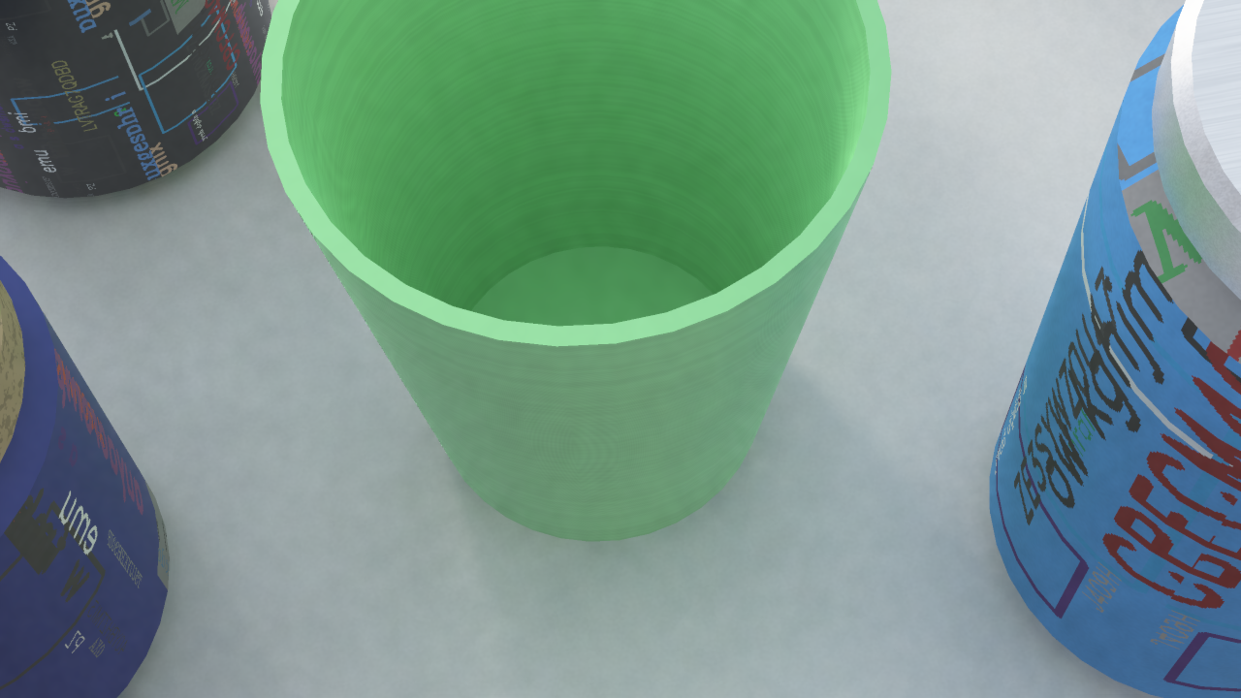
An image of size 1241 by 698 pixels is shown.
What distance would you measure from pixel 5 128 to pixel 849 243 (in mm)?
163

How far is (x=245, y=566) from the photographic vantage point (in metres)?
0.370

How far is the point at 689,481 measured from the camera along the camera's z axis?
0.347 metres

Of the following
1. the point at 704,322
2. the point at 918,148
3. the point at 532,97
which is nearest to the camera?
the point at 704,322

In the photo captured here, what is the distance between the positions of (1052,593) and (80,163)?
0.652 feet

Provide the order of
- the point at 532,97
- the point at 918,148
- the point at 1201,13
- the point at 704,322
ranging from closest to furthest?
the point at 1201,13 < the point at 704,322 < the point at 532,97 < the point at 918,148

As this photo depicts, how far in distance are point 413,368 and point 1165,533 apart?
0.114 meters

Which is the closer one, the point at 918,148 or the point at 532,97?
the point at 532,97

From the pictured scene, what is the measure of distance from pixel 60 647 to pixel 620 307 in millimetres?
124

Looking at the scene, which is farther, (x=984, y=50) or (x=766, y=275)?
(x=984, y=50)

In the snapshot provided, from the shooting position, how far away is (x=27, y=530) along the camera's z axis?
29.4 centimetres

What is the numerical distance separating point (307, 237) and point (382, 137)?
0.074 metres

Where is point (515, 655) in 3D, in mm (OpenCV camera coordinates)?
(-19, 55, 361)

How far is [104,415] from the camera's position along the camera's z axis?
33.5cm

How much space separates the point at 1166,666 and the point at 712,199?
0.114 metres

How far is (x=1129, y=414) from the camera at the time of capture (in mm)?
281

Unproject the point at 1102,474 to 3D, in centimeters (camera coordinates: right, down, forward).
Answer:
(7.2, 1.9, 29.9)

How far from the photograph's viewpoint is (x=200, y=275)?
1.302ft

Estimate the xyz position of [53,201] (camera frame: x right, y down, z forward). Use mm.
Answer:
(-114, -30, 405)

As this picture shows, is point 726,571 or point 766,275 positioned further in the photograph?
point 726,571

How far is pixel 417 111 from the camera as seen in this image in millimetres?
338

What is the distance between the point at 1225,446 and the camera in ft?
0.872

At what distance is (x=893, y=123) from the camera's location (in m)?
0.409
